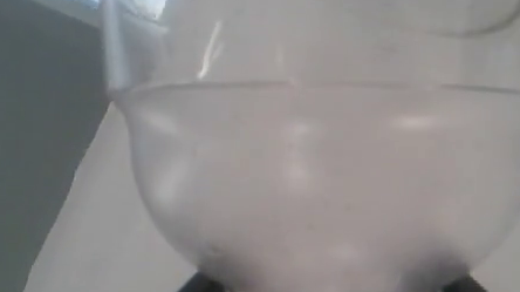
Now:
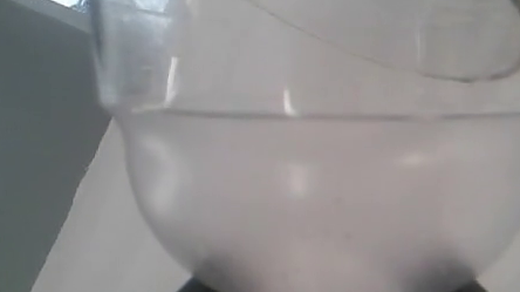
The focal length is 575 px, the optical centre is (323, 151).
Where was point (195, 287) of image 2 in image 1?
on the gripper
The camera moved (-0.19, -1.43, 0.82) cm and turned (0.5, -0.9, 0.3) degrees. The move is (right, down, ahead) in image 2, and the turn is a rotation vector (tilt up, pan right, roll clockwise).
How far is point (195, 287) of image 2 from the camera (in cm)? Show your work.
In image 1: it moves with the camera, so can't triangulate
Estimated depth ≈ 10.6 cm
